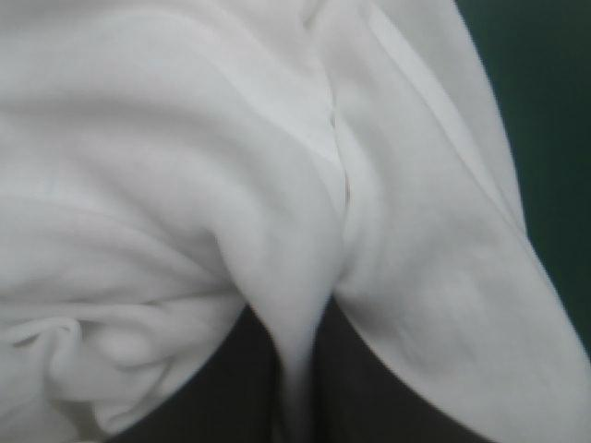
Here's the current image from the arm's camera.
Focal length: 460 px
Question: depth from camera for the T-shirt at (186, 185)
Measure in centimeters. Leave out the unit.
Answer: 12.1

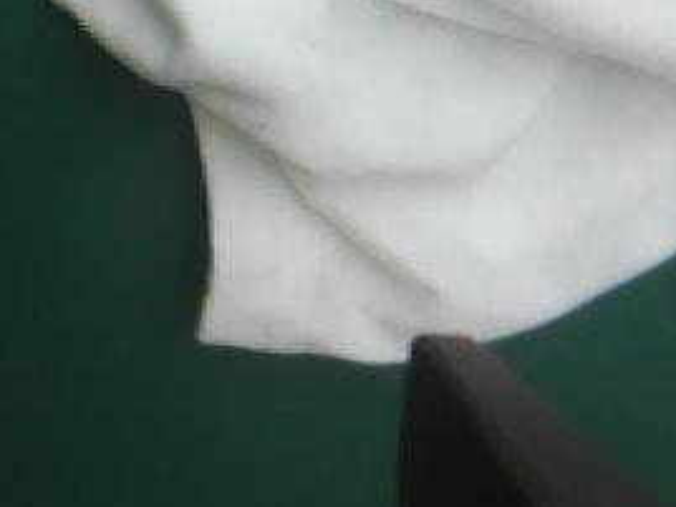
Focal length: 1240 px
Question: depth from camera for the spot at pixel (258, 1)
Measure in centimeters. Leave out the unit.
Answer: 23.8

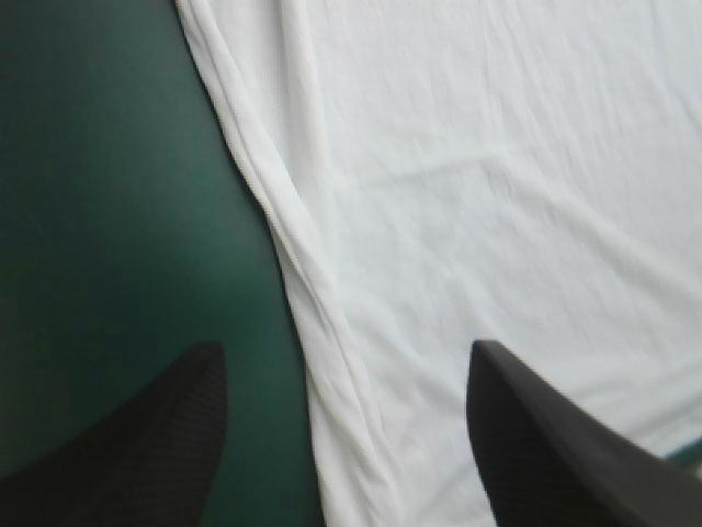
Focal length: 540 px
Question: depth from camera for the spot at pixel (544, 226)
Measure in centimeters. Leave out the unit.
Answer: 30.8

